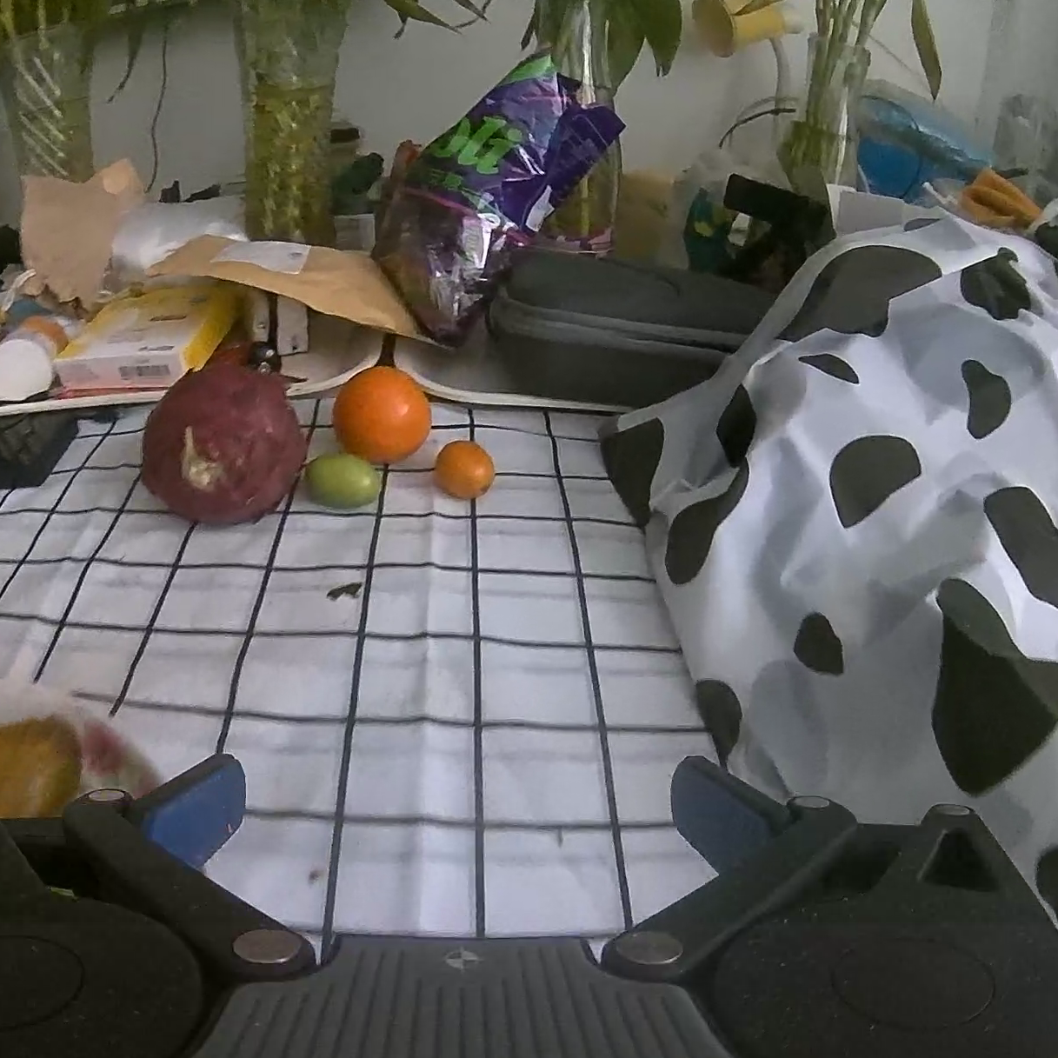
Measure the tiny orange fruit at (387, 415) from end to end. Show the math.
Real size ≈ 4.9 cm
Edge pixels: (333, 415), (429, 415)
Apparent size = 429 - 333 = 96 px
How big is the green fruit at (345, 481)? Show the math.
Real size ≈ 3.6 cm
Edge pixels: (306, 481), (380, 481)
Apparent size = 380 - 306 = 74 px
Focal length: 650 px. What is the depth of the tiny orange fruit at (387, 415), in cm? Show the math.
Depth = focal length * real size / apparent size = 650 * 4.9 / 96 = 33.2 cm
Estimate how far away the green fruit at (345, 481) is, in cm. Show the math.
Depth = focal length * real size / apparent size = 650 * 3.6 / 74 = 31.6 cm
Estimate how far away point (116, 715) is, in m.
0.224
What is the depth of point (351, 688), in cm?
24.1
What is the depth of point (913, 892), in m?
0.055
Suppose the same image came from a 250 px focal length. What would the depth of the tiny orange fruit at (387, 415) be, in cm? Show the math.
Depth = focal length * real size / apparent size = 250 * 4.9 / 96 = 12.8 cm
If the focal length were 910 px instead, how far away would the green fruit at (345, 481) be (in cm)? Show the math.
Depth = focal length * real size / apparent size = 910 * 3.6 / 74 = 44.3 cm
